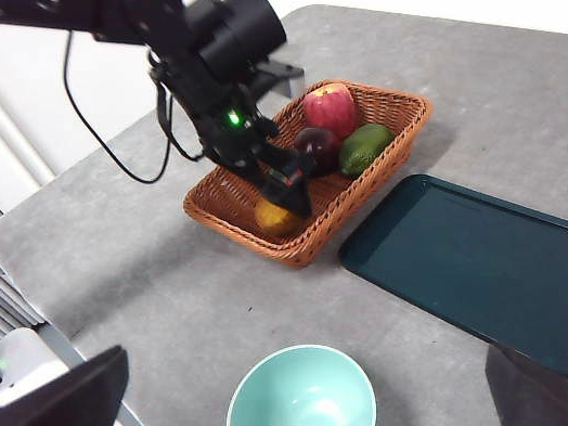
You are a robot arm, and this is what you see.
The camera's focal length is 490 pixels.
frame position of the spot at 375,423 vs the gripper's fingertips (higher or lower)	lower
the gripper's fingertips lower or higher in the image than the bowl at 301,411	higher
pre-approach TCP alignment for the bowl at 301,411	left: 0.5cm and down: 21.9cm
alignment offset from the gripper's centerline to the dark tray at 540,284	right: 22.0cm and down: 13.2cm
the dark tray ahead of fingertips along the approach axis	31.3cm
